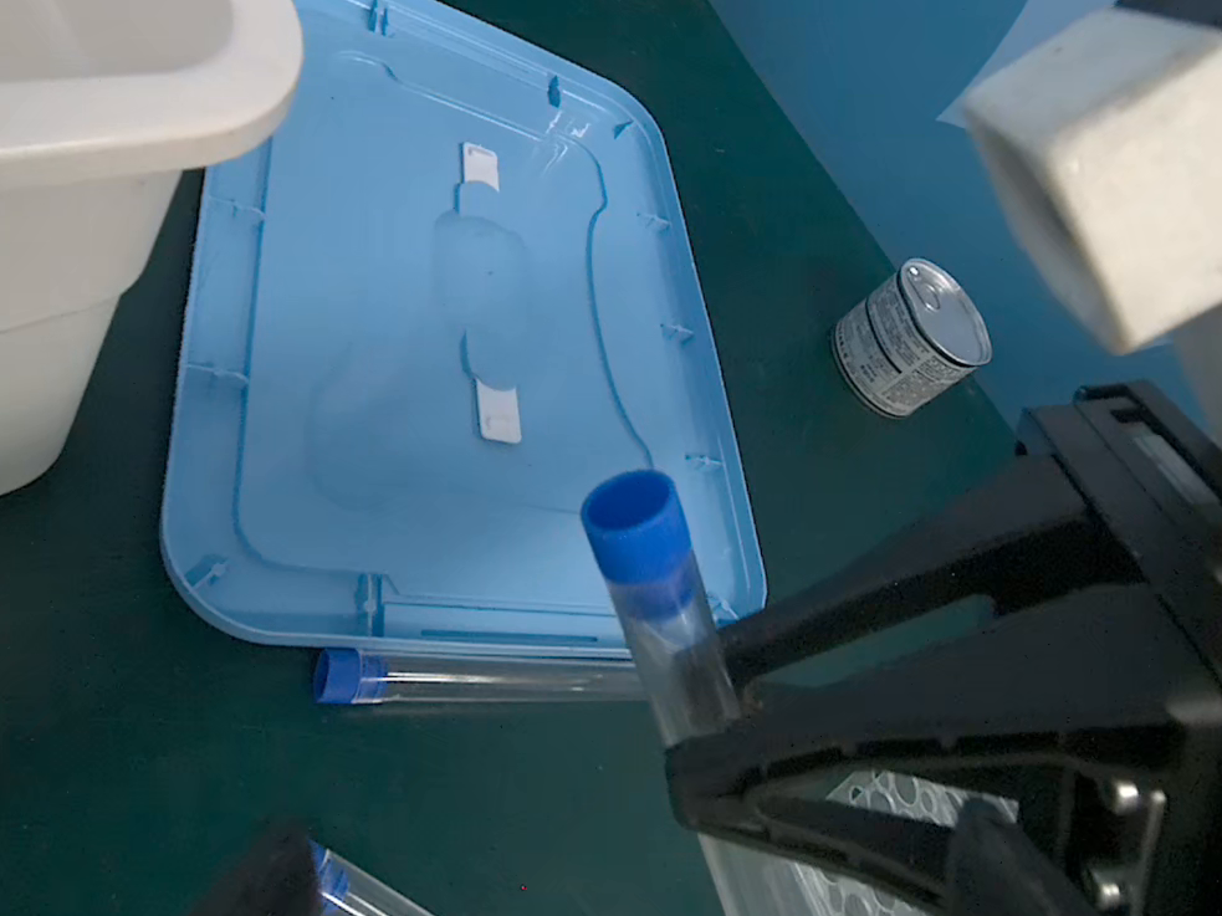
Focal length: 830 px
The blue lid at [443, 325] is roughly 24.7 cm across.
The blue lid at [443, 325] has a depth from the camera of 36.1 cm.
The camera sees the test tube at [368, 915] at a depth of 24.3 cm.
